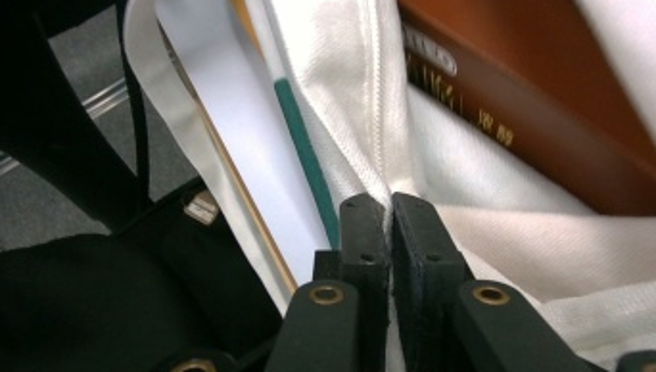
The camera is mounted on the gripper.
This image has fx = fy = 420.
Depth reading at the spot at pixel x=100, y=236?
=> 0.326 m
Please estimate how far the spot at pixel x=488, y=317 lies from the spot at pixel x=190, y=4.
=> 0.252 m
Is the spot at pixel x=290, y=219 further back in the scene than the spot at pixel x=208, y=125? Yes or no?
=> no
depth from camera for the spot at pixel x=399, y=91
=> 0.125 m
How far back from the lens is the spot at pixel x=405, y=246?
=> 0.085 m
